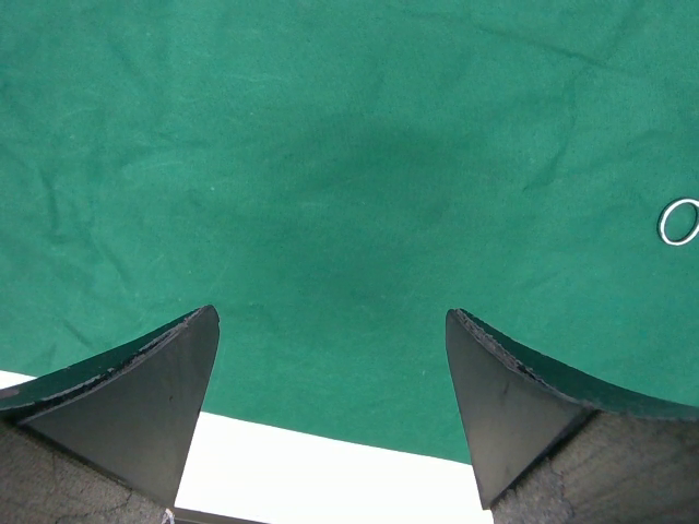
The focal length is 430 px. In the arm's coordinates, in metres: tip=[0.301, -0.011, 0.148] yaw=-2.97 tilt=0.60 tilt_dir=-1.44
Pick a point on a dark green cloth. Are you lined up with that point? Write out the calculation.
Dark green cloth: pixel (335, 171)
Where the gripper would land if it went straight down: (336, 234)
Offset right in the picture ≈ -0.001 m
Offset up in the picture ≈ 0.040 m
Picture right, in the arm's axes = (cos(yaw), sin(yaw)) = (cos(-2.97), sin(-2.97)) = (-0.985, -0.171)
Picture up, in the arm's axes = (-sin(yaw), cos(yaw)) = (0.171, -0.985)
Move = offset right * picture right + offset up * picture up = -0.001 * (-0.985, -0.171) + 0.040 * (0.171, -0.985) = (0.008, -0.039) m
Target = tip + move = (0.301, -0.011) + (0.008, -0.039) = (0.309, -0.050) m
Distance to move = sqrt(0.008^2 + (-0.039)^2) = 0.040 m
Lined up (within 0.02 m)? 0.040 >= 0.02, so no
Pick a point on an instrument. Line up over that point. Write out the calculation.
Instrument: pixel (678, 202)
Where the gripper would land if it went straight down: (336, 234)
Offset right in the picture ≈ 0.219 m
Offset up in the picture ≈ 0.022 m
Picture right, in the arm's axes = (cos(yaw), sin(yaw)) = (cos(-2.97), sin(-2.97)) = (-0.985, -0.171)
Picture up, in the arm's axes = (-sin(yaw), cos(yaw)) = (0.171, -0.985)
Move = offset right * picture right + offset up * picture up = 0.219 * (-0.985, -0.171) + 0.022 * (0.171, -0.985) = (-0.212, -0.059) m
Target = tip + move = (0.301, -0.011) + (-0.212, -0.059) = (0.089, -0.070) m
Distance to move = sqrt((-0.212)^2 + (-0.059)^2) = 0.220 m
Lined up before moving (within 0.02 m)? 0.220 >= 0.02, so no
